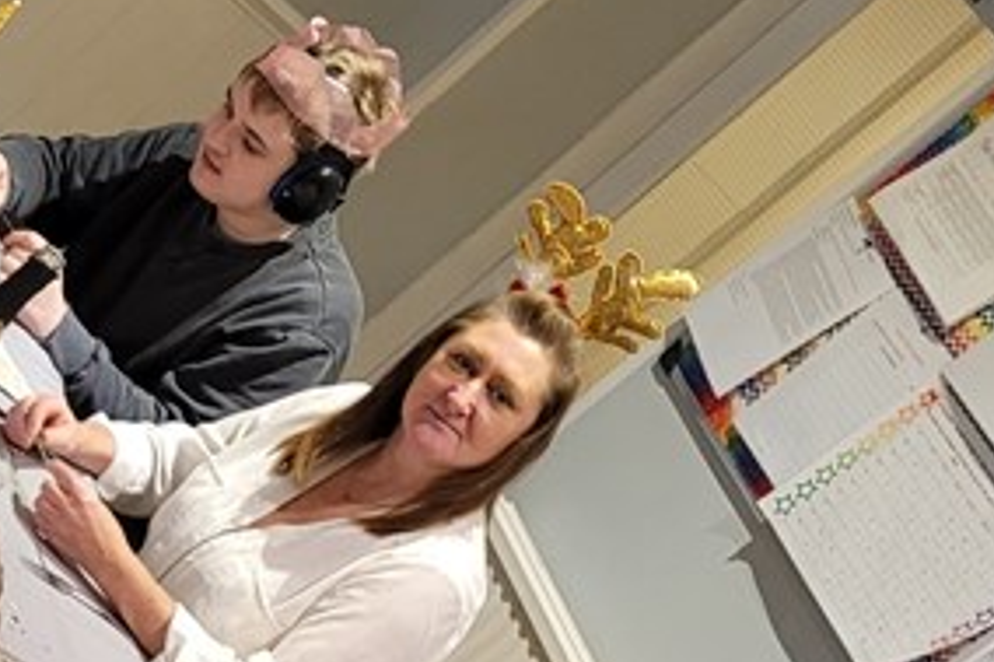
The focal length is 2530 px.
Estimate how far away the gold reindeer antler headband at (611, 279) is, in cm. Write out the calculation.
Edges: (526, 210), (677, 321)
True size ≈ 25.2 cm
Size in pixels = √((677 - 526)² + (321 - 210)²) = 187 px
Distance = focal length × true size / size in pixels = 2530 × 25.2 / 187 = 340.9 cm
